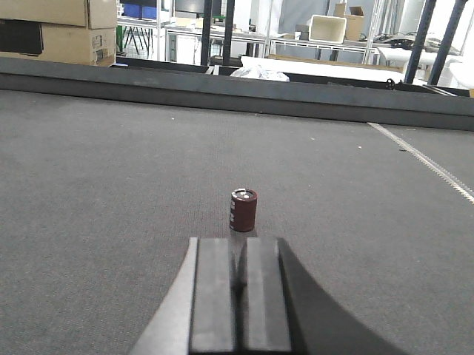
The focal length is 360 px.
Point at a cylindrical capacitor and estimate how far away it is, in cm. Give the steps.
Position in the image: (244, 211)
Endpoints: (242, 232), (244, 189)
Size in pixels = sqrt((244 - 242)^2 + (232 - 189)^2) = 43 px
Real size: about 4.9 cm
Distance from the camera = focal length * real size / size in pixels = 360 * 4.9 / 43 = 41.0 cm
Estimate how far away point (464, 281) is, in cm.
37.2
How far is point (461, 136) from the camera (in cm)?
88.5
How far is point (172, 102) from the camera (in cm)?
90.7
